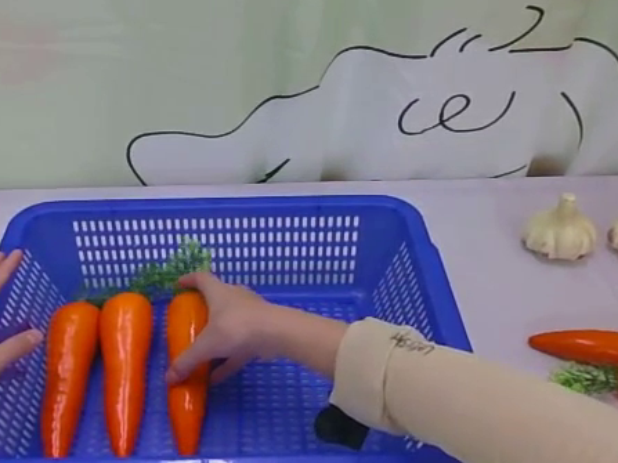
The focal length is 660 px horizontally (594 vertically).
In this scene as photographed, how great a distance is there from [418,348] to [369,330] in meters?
0.033

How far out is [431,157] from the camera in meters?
0.739

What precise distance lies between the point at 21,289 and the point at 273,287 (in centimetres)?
22.3

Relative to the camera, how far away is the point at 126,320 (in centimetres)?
54.1

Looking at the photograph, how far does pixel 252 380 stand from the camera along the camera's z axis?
0.543 meters

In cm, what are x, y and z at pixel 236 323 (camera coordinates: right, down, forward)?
(-4.9, 6.8, 44.3)

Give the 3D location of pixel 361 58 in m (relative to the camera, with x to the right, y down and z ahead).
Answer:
(0.050, -0.186, 0.643)

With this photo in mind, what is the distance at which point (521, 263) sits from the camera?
0.669 m

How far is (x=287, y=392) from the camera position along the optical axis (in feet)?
1.778

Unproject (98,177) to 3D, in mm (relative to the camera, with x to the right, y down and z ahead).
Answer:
(-233, -66, 709)

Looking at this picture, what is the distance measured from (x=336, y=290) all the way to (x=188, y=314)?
0.149 meters

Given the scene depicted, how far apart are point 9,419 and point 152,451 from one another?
0.108 meters

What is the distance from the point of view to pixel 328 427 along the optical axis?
450 mm

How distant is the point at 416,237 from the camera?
1.782 ft

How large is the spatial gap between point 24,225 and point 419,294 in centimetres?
32.7

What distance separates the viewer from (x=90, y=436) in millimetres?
500

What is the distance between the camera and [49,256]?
55.4 cm
